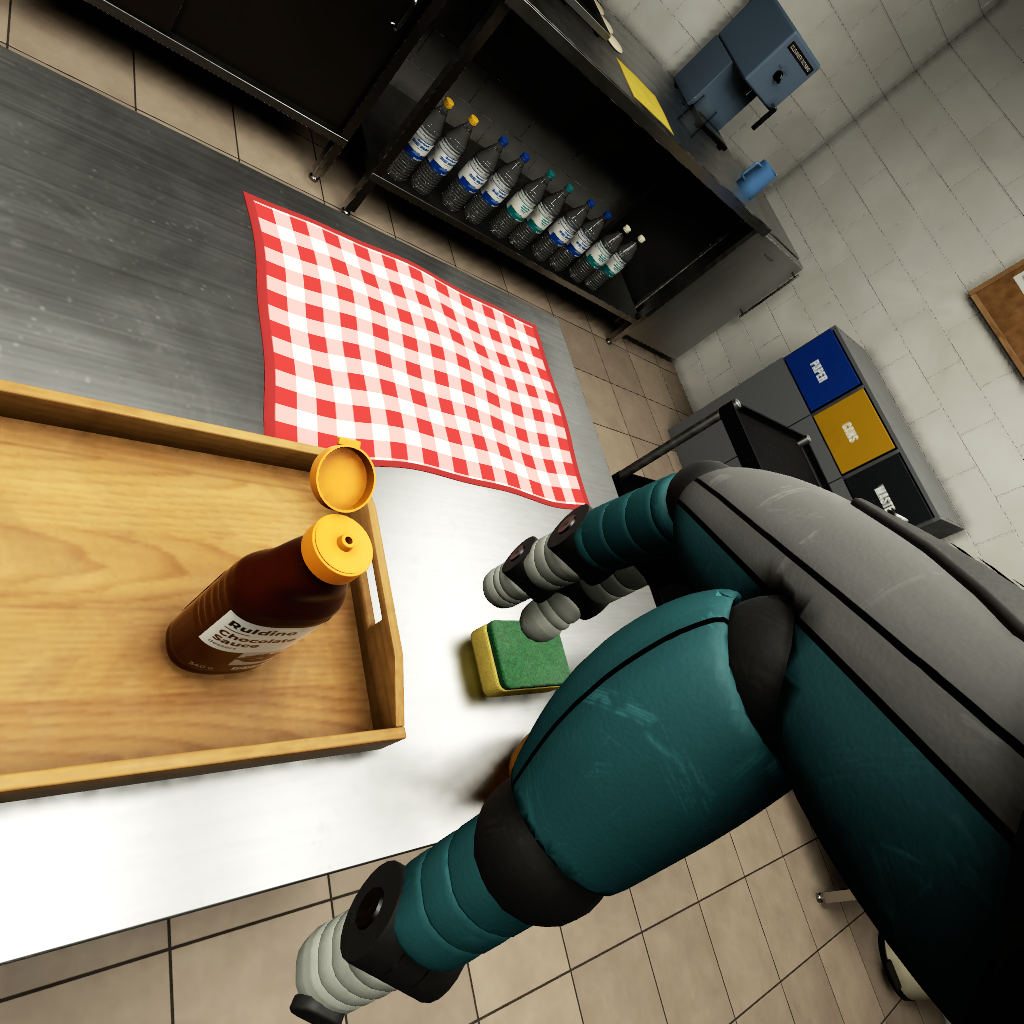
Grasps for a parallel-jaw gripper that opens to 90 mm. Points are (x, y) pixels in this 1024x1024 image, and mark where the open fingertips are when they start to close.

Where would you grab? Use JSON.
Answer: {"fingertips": [[276, 466], [349, 602]]}

